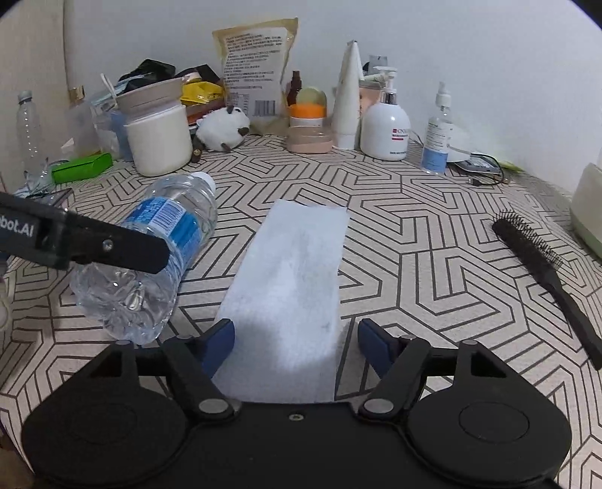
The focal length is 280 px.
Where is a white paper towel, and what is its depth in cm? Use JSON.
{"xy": [294, 263], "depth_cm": 20.6}
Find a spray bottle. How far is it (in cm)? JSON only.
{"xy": [437, 132], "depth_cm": 31.6}
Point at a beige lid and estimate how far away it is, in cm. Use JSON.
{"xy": [150, 99], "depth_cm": 27.9}
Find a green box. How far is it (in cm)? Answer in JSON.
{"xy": [81, 167], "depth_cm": 38.1}
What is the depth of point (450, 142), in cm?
32.9
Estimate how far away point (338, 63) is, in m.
0.47
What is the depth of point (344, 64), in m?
0.34
